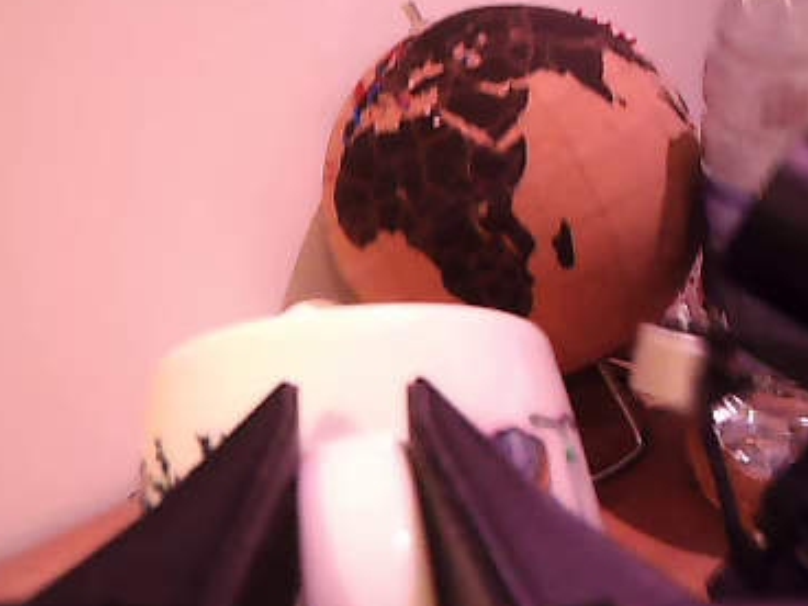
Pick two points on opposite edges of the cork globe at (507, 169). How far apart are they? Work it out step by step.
Real span: about 22.1 cm
Edges: (341, 112), (696, 234)
Span in pixels = sqrt((696 - 341)^2 + (234 - 112)^2) = 375 px
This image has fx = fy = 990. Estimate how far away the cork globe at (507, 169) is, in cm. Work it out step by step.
Depth = focal length * real span / span in pixels = 990 * 22.1 / 375 = 58.3 cm
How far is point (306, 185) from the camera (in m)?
0.68
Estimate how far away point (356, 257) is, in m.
0.61
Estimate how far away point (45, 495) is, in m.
0.62
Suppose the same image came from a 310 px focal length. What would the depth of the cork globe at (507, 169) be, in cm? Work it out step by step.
Depth = focal length * real span / span in pixels = 310 * 22.1 / 375 = 18.3 cm
